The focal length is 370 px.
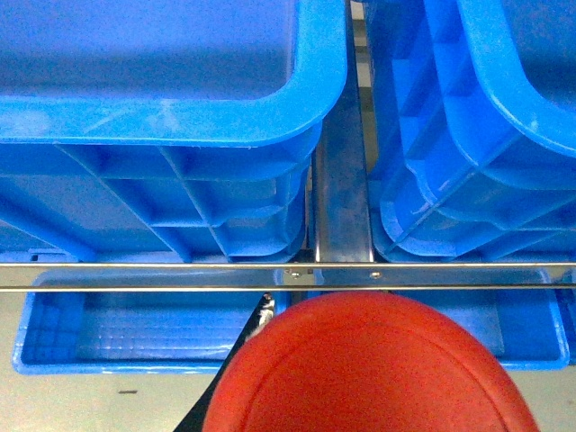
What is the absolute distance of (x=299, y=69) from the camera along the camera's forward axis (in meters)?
0.10

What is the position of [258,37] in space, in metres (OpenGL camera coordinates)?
(-0.031, 0.167, -0.316)

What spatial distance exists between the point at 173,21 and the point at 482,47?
29.8 cm

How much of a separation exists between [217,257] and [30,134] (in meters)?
0.14

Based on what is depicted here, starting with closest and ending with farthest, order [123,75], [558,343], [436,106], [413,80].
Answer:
[436,106], [413,80], [123,75], [558,343]

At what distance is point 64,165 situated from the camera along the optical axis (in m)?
0.11

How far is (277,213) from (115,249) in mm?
116

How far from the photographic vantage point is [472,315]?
0.70 m

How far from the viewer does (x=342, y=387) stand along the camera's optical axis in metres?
0.07

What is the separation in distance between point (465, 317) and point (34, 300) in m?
0.77

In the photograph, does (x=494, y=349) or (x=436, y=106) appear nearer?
(x=436, y=106)

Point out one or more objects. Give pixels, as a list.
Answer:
- red button (369,370)

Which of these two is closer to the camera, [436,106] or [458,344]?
[458,344]

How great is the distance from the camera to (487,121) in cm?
11.5

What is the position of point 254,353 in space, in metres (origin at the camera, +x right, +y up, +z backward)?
(-0.008, -0.025, -0.074)

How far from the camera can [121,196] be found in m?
0.13

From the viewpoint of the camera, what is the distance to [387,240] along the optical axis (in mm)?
234

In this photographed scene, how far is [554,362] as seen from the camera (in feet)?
1.96
